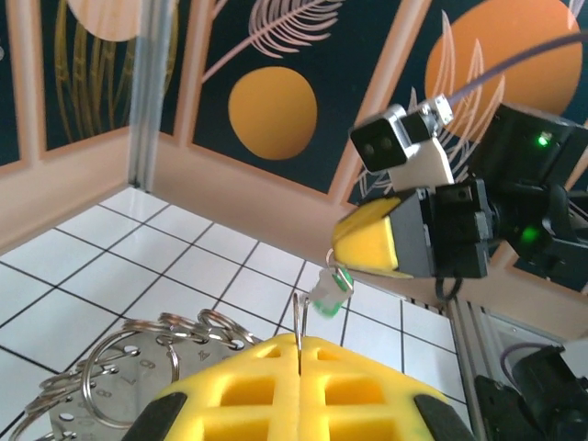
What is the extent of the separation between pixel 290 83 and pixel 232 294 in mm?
394

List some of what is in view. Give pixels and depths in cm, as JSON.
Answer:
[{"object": "tiny green-headed key", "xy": [328, 297], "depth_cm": 23.4}]

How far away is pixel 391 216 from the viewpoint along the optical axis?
232 millimetres

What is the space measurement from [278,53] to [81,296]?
1.672 feet

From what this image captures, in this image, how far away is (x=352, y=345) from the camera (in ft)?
1.86

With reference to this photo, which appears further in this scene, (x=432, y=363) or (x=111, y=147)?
(x=111, y=147)

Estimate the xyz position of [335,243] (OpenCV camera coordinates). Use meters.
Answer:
(0.028, 0.014, 0.236)

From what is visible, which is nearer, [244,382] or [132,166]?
[244,382]

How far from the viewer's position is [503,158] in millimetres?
286

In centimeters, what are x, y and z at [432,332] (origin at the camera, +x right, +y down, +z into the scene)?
(25.2, 19.7, 65.1)

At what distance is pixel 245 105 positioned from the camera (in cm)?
71.0

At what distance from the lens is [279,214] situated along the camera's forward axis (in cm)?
79.4

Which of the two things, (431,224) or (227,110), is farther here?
(227,110)

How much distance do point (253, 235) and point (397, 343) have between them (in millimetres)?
362

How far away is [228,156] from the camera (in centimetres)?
76.6

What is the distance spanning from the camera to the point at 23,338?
419 mm

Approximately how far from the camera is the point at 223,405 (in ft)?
0.23

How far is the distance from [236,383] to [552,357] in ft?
1.69
